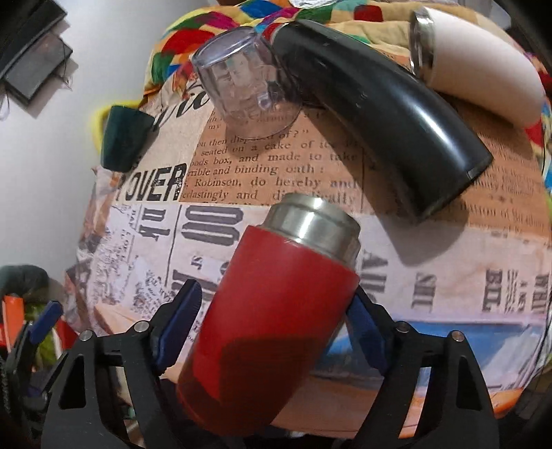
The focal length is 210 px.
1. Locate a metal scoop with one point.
No metal scoop in view, so I can't say.
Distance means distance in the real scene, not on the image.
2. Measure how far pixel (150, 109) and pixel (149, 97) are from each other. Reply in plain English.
Somewhere around 17.0 centimeters.
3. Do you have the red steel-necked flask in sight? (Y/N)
Y
